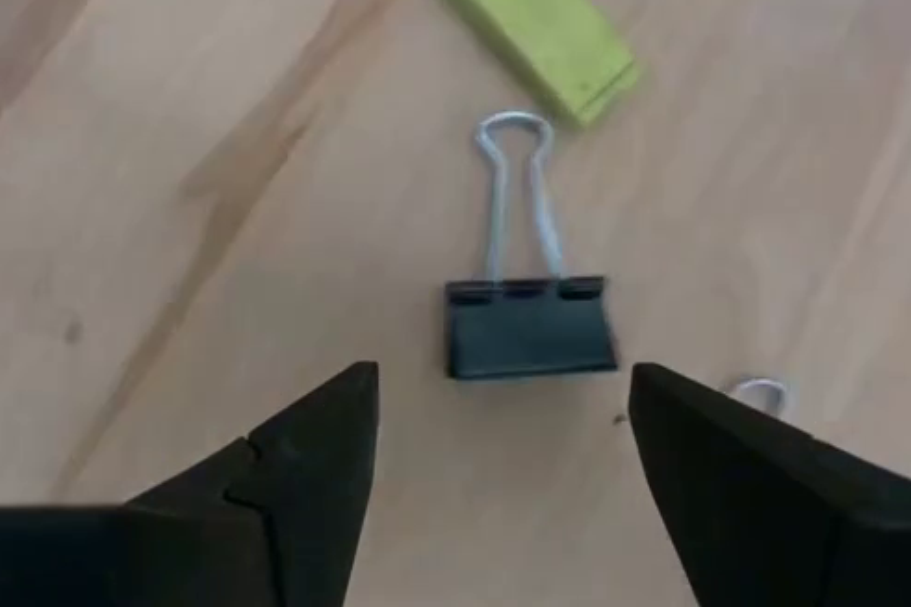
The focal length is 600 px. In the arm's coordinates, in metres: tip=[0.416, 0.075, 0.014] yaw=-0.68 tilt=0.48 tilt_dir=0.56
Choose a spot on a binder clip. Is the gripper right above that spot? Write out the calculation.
Binder clip: at (527, 325)
Going straight down, the gripper lands at: (486, 381)
Error right in the picture ≈ 0.008 m
Error up in the picture ≈ 0.012 m
Picture right, in the arm's axes = (cos(yaw), sin(yaw)) = (cos(-0.68), sin(-0.68)) = (0.778, -0.629)
Picture up, in the arm's axes = (-sin(yaw), cos(yaw)) = (0.629, 0.778)
Move = error right · picture right + error up · picture up = 0.008 · (0.778, -0.629) + 0.012 · (0.629, 0.778) = (0.014, 0.004) m
Target = tip + move = (0.416, 0.075) + (0.014, 0.004) = (0.430, 0.079) m
Length of the move = √(0.014² + 0.004²) = 0.015 m
Lined up (within 0.02 m)? 0.015 < 0.02, so yes
